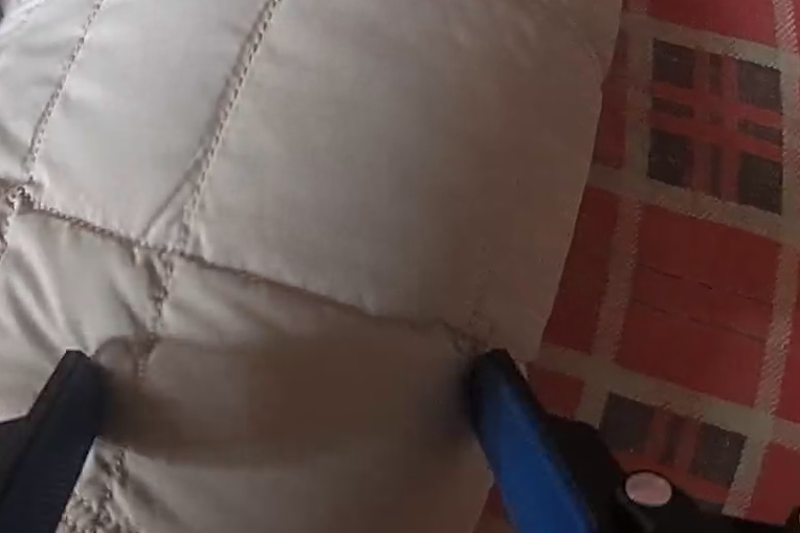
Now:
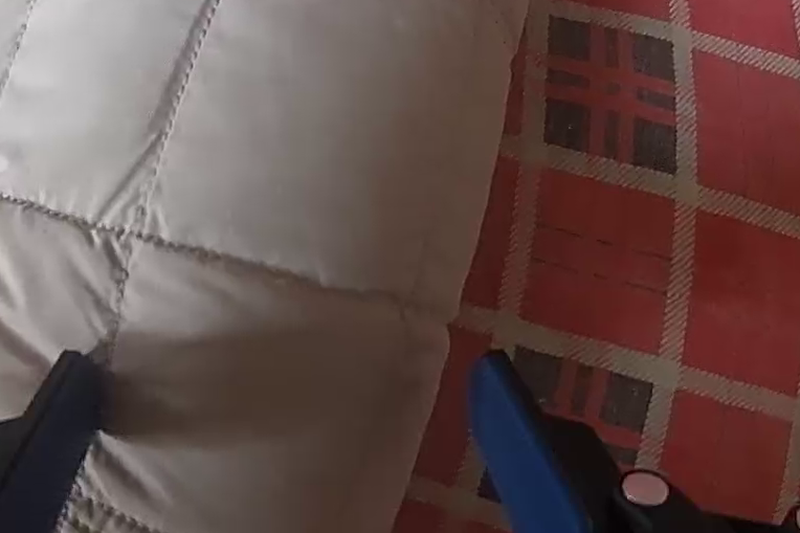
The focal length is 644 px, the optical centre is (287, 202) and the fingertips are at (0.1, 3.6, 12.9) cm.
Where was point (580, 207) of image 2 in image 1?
[681, 247]
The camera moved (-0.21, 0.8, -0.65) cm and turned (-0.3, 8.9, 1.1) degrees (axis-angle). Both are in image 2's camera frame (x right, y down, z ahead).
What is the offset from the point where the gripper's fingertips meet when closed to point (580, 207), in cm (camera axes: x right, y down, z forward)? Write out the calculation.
In image 1: (681, 247)
Lens distortion: too large to triangulate
Depth ≈ 17.1 cm
Right of the camera ≈ 8.4 cm
Down from the camera ≈ 0.2 cm
Offset = (right, down, depth) - fingertips = (8.4, 0.2, 17.1) - (0.1, 3.6, 12.9) = (8.3, -3.4, 4.2) cm
Would closing now pinch that exact spot? no
